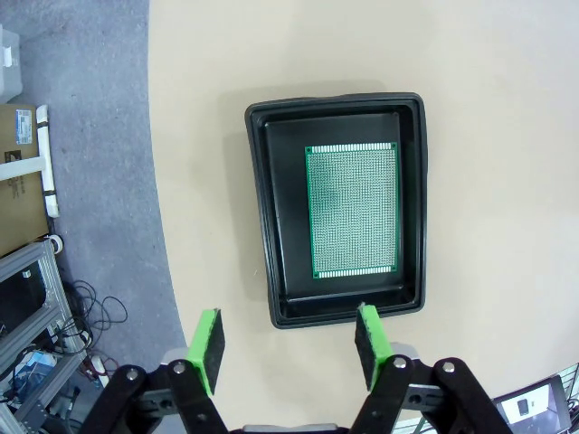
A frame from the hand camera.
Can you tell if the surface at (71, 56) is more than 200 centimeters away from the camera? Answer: no
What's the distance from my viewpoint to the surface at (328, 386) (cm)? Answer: 33.9
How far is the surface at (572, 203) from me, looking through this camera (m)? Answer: 0.282
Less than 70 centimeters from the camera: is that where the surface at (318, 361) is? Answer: yes
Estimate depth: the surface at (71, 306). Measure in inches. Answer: 48.7
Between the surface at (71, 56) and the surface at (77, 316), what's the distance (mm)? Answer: 1141
